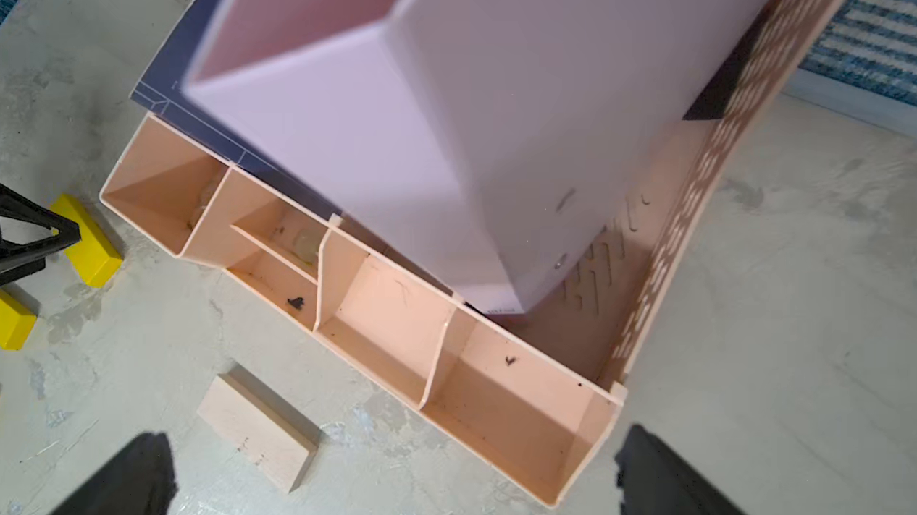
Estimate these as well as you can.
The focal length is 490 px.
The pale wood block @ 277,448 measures 3.4 cm across.
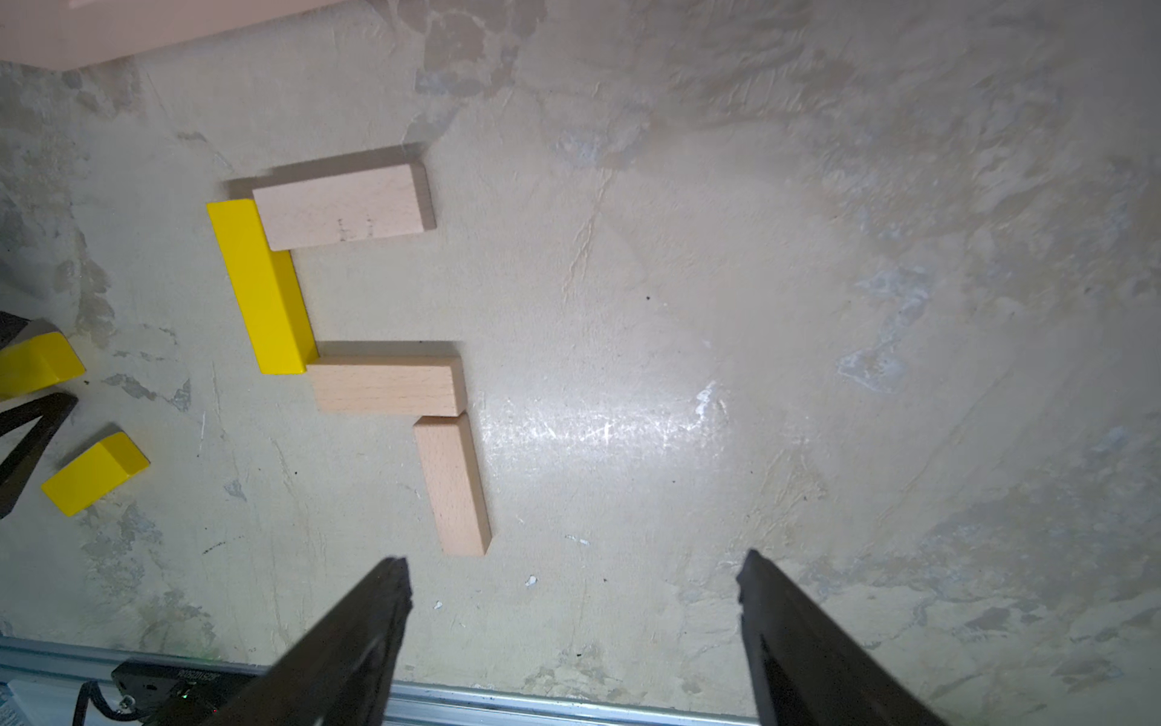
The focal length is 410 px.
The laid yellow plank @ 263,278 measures 3.5 cm across.
